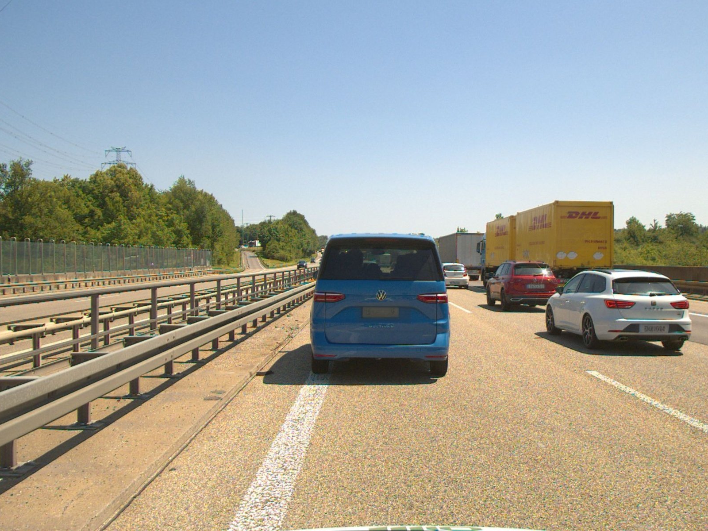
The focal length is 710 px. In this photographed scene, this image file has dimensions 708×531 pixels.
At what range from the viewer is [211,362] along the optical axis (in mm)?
10266

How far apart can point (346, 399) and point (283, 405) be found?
728 mm

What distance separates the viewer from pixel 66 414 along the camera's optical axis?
492 cm

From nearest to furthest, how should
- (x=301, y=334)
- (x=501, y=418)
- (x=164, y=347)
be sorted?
1. (x=501, y=418)
2. (x=164, y=347)
3. (x=301, y=334)

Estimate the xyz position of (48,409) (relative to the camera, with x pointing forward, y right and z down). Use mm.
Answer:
(4681, -1953, 876)

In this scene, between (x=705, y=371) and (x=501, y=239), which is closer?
(x=705, y=371)

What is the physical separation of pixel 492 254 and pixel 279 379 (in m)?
35.6

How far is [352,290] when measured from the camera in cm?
915

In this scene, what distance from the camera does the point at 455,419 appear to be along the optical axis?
7037mm

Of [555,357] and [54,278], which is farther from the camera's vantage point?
[54,278]

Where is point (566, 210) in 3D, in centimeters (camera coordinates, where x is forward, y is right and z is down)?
(2954, 891, -217)

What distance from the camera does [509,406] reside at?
7598 mm

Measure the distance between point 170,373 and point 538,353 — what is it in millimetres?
6123

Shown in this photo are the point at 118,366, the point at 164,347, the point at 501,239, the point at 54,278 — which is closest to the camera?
the point at 118,366

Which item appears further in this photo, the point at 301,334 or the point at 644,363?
the point at 301,334

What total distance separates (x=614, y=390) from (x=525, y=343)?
4.98 m

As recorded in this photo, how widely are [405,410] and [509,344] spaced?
638 cm

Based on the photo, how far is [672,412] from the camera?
7324 millimetres

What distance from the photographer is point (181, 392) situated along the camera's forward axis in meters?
7.89

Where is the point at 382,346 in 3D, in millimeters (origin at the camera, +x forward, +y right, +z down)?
(9058, 365, 980)

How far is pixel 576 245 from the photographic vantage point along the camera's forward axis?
1164 inches

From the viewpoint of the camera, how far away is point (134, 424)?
20.9 feet

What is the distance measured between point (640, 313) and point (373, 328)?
5660 mm
